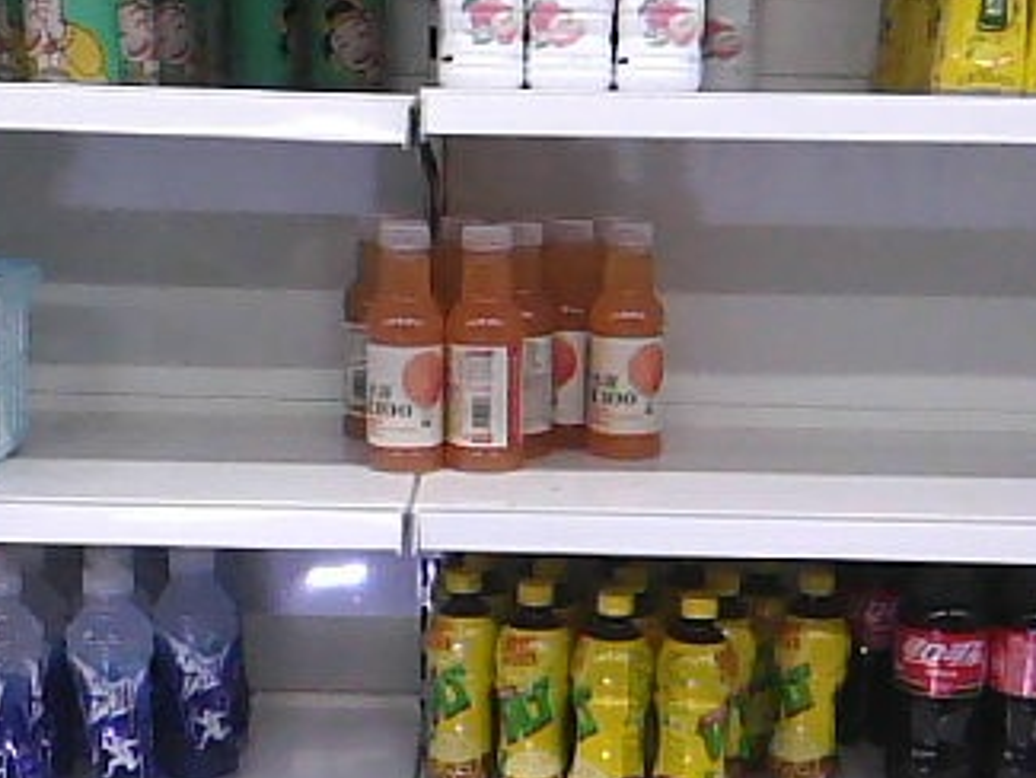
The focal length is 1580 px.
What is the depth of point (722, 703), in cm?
109.7
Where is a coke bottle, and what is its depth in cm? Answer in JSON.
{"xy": [938, 655], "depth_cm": 113.3}
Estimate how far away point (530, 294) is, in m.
1.082
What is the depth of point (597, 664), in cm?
109.6
